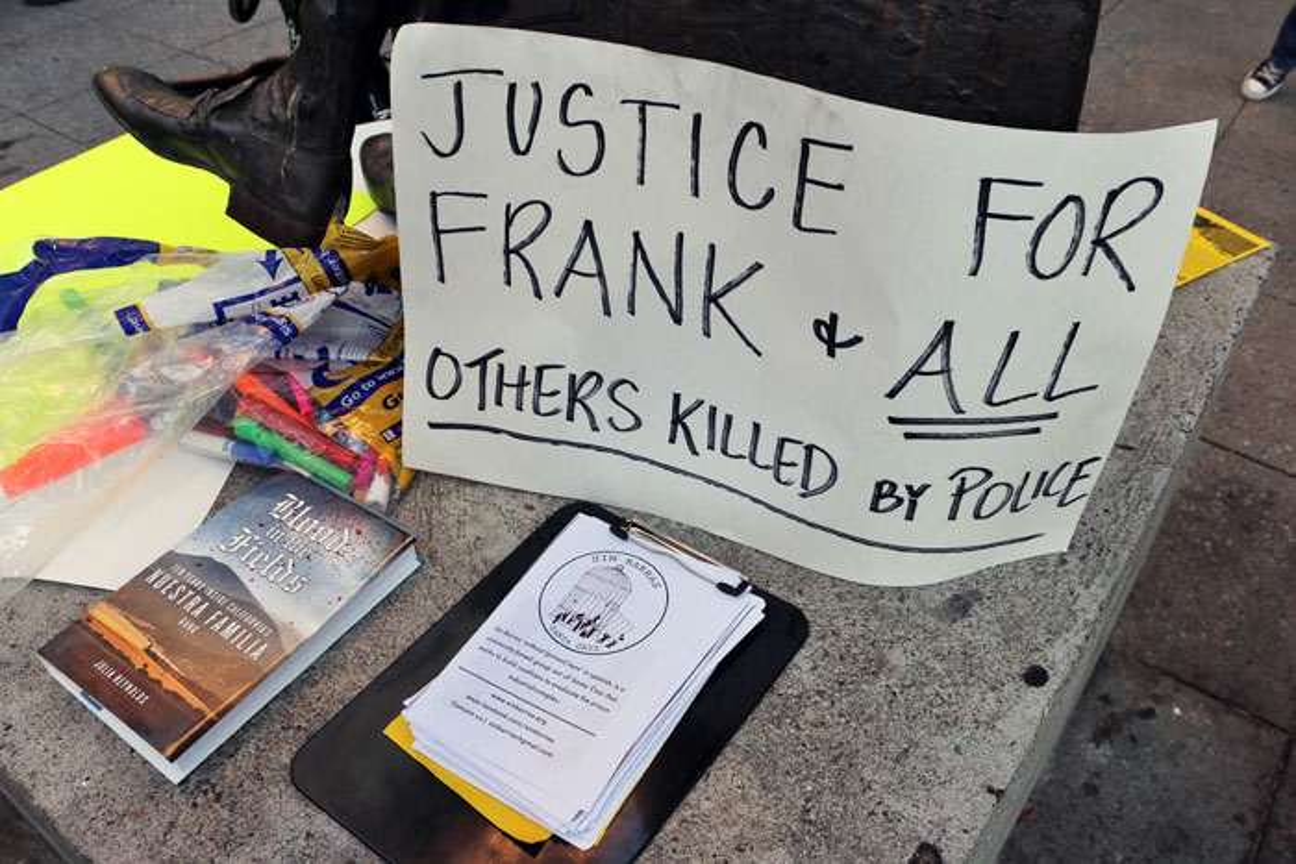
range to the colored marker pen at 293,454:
100.1 centimetres
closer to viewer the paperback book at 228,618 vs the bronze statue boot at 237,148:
the paperback book
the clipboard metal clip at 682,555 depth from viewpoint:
91.4 centimetres
